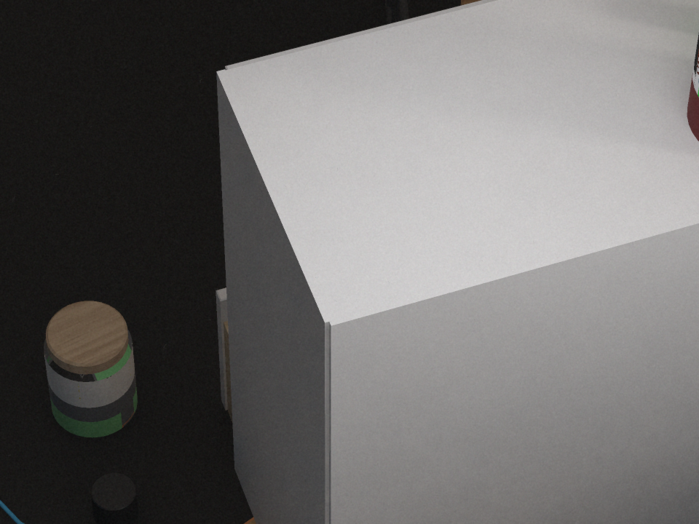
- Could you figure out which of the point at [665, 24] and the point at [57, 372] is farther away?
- the point at [57, 372]
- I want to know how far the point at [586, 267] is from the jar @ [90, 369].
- approx. 0.58 meters
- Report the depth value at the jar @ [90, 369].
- approx. 2.43 meters
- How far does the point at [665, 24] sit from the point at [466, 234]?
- approx. 0.25 meters
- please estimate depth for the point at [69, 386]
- approx. 2.45 meters
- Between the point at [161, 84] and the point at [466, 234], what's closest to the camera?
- the point at [466, 234]
